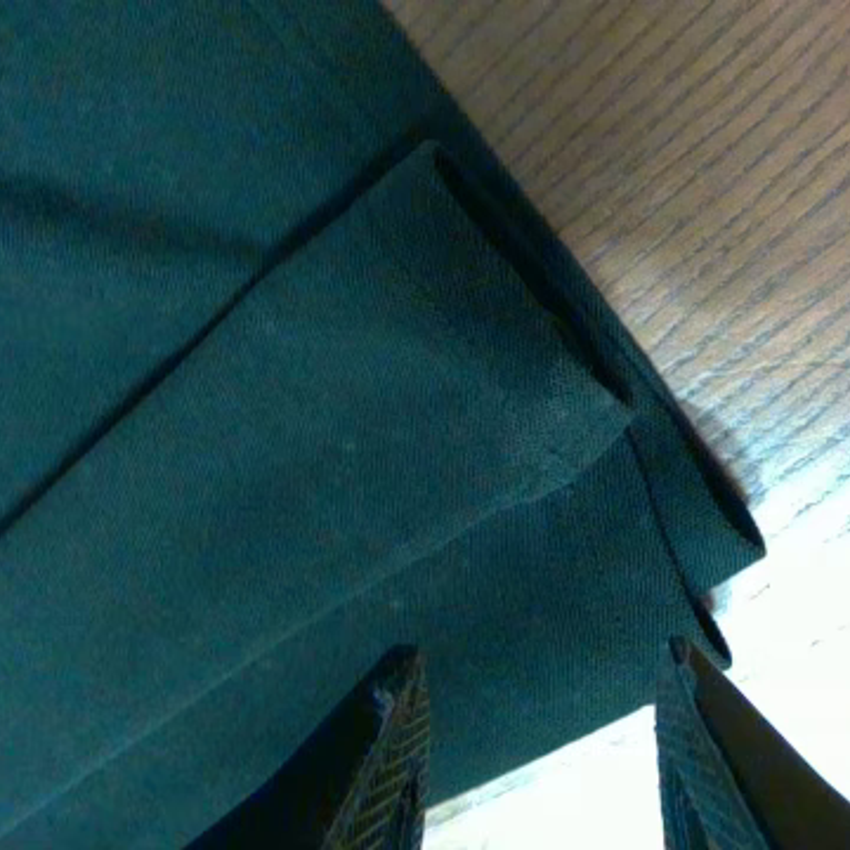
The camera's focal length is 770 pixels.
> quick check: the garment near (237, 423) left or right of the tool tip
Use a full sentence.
Compared with the jaws, the garment near (237, 423) is off to the left.
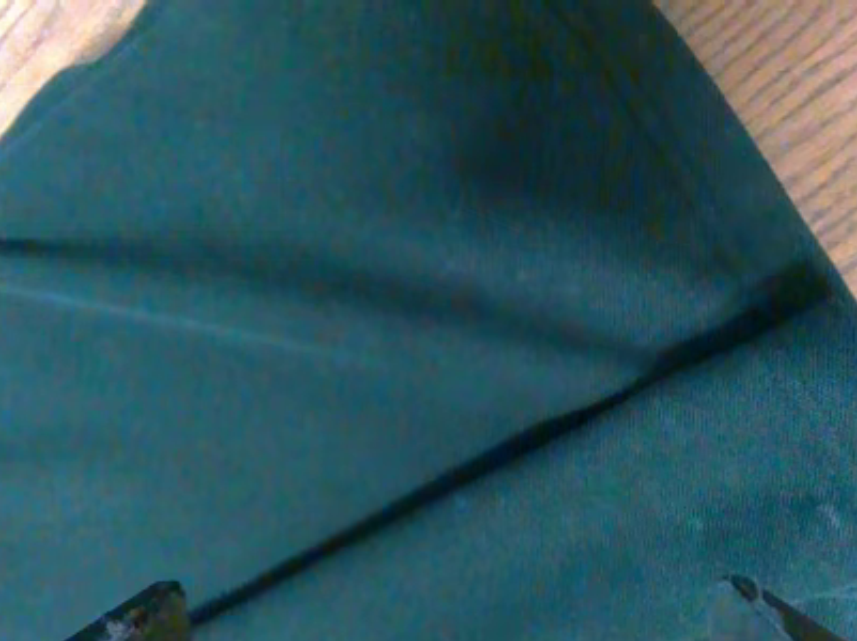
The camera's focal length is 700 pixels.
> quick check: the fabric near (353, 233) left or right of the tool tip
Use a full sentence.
Compared with the jaws, the fabric near (353, 233) is off to the left.
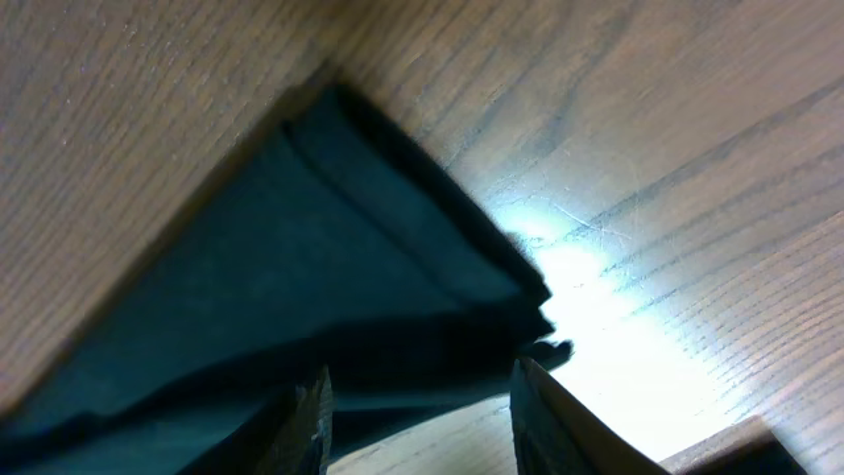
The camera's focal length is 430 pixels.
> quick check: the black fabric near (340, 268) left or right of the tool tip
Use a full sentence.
Compared with the jaws, the black fabric near (340, 268) is off to the left.
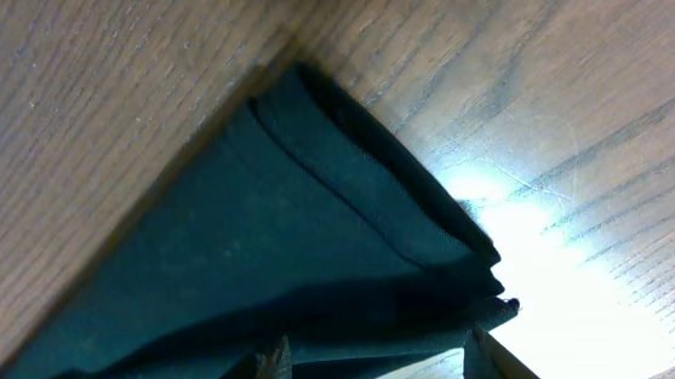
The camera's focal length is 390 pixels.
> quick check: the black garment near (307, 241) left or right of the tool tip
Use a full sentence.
Compared with the jaws, the black garment near (307, 241) is off to the left.
